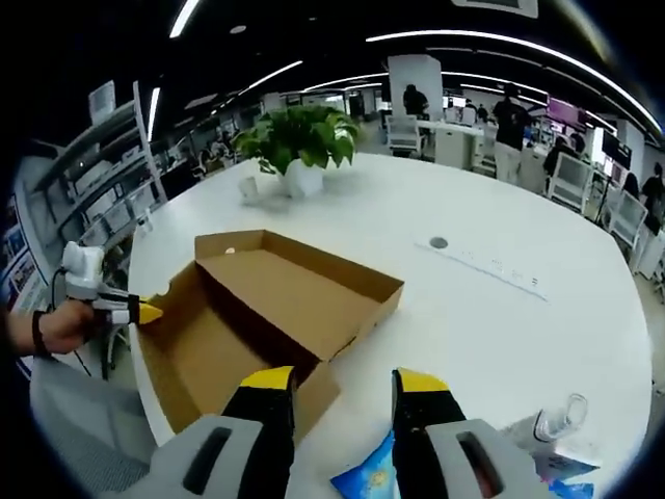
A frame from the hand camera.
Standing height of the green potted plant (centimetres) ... 26.3
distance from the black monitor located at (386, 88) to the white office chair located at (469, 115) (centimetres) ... 220.5
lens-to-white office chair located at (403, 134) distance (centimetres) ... 265.5
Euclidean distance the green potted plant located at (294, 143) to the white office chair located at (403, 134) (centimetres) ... 283.7
